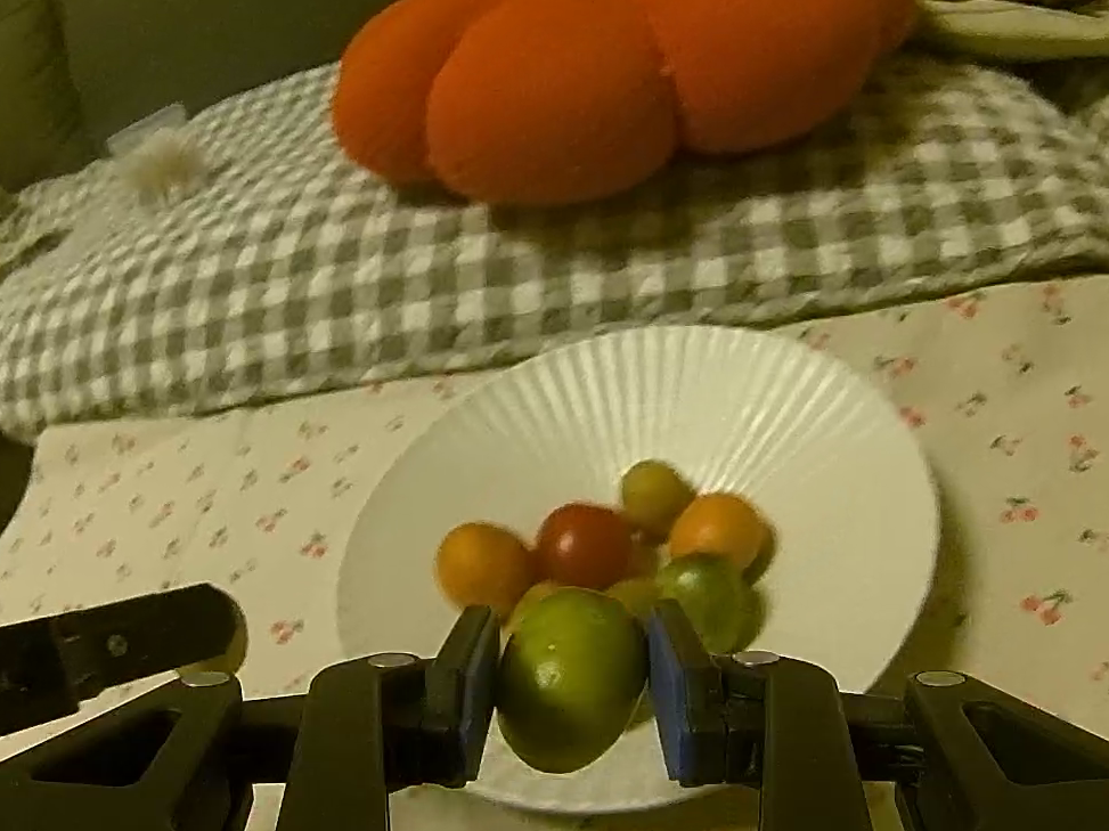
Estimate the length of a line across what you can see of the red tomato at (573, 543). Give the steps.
True size ~ 3.4 cm
Edge pixels: (537, 539), (632, 552)
Size in the image = sqrt((632 - 537)**2 + (552 - 539)**2) = 96 px
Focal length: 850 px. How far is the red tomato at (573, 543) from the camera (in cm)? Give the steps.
Depth = focal length * true size / size in the image = 850 * 3.4 / 96 = 30.1 cm
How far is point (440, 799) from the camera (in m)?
0.264
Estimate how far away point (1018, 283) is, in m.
0.344
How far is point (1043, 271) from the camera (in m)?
0.350
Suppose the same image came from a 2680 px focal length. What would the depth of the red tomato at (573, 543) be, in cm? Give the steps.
Depth = focal length * true size / size in the image = 2680 * 3.4 / 96 = 94.9 cm
